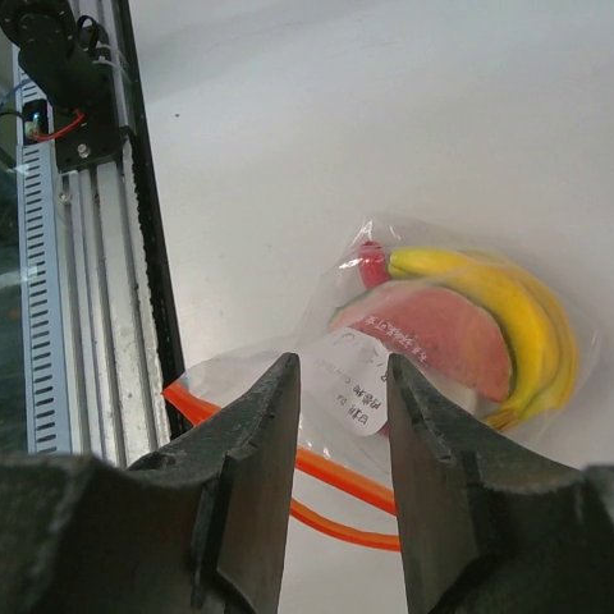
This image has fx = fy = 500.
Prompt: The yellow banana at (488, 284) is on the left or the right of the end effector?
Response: right

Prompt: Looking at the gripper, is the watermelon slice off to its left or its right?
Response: right

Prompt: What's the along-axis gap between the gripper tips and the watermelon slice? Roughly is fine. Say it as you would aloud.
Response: twelve centimetres

